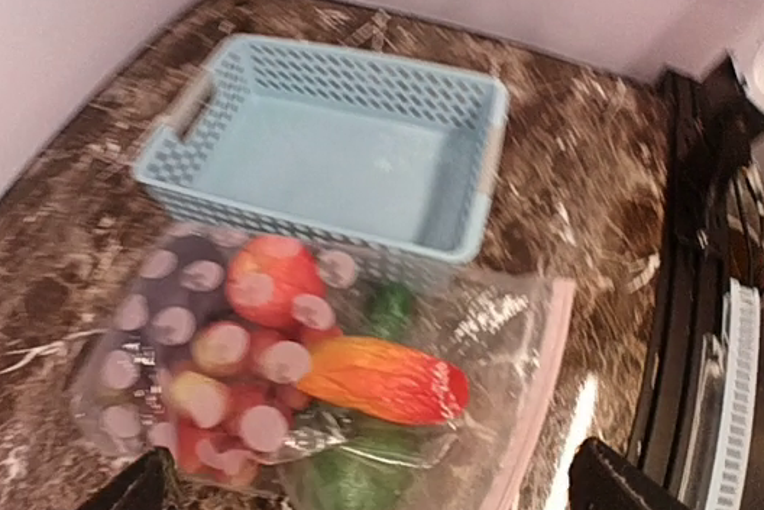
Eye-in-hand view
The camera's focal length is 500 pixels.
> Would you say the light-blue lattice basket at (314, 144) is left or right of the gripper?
In the photo, the light-blue lattice basket at (314, 144) is found to the left of the gripper.
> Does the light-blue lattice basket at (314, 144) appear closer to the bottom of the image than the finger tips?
No.
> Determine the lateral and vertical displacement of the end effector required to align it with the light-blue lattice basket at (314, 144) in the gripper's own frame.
The in-plane displacement from the gripper axis to the light-blue lattice basket at (314, 144) amounts to 5.8 cm left and 5.8 cm down.
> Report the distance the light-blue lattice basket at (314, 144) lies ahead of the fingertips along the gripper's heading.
The approach depth from the fingertips to the light-blue lattice basket at (314, 144) is about 43.9 cm.
